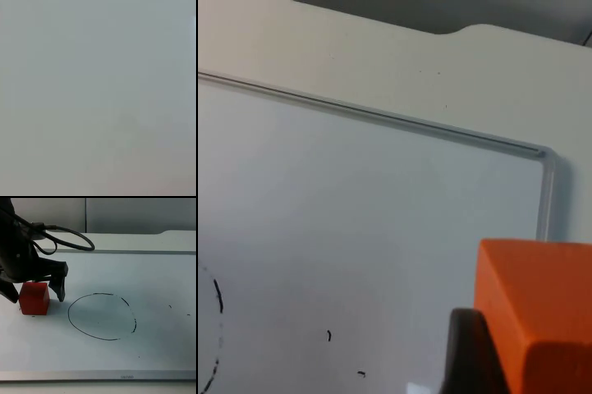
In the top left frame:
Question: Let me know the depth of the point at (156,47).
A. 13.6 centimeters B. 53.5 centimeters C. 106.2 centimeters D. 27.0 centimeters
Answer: A

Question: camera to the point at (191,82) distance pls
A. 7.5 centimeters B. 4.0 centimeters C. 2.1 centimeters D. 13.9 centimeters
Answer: D

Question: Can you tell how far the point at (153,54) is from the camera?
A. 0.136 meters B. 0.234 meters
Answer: A

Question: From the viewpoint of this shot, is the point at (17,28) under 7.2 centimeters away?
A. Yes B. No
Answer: B

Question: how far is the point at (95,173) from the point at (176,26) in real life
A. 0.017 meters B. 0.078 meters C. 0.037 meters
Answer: C

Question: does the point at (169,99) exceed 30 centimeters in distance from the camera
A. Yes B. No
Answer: B

